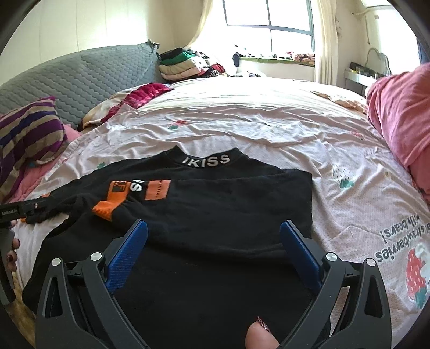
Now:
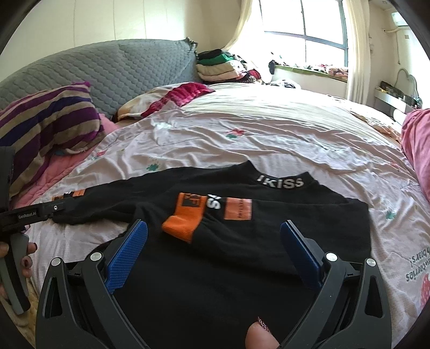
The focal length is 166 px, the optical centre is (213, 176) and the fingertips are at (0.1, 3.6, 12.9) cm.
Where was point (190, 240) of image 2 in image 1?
[110, 218]
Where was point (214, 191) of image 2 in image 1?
[141, 177]
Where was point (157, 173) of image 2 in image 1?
[101, 168]
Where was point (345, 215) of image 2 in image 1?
[277, 187]
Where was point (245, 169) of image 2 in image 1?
[172, 154]
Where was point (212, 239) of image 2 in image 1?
[127, 216]
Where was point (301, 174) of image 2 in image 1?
[228, 151]
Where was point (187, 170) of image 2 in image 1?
[123, 162]
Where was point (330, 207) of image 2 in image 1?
[257, 179]
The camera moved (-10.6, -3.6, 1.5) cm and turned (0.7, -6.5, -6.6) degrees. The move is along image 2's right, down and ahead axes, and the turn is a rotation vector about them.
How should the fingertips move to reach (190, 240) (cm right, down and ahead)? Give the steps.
In image 1: (110, 218)
Lens distortion: too large to triangulate
Depth ≈ 21.1 cm
Right of the camera ≈ -3.2 cm
Down from the camera ≈ 8.7 cm
From the fingertips = (right, down, depth) - fingertips = (-3.2, 8.7, 21.1) - (0.1, 3.6, 12.9) = (-3.3, 5.1, 8.2) cm
Between the fingers? no
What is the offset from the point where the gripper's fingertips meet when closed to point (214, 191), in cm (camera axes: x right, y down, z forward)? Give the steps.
In image 1: (141, 177)
Lens distortion: too large to triangulate
Depth ≈ 30.2 cm
Right of the camera = (x - centre x) × depth / focal length = (214 - 213) × 30.2 / 166 = 0.2 cm
Down from the camera = (y - centre y) × depth / focal length = (191 - 176) × 30.2 / 166 = 2.7 cm
From the fingertips = (right, down, depth) - fingertips = (0.2, 2.7, 30.2) - (0.1, 3.6, 12.9) = (0.1, -0.9, 17.3) cm
Between the fingers? no
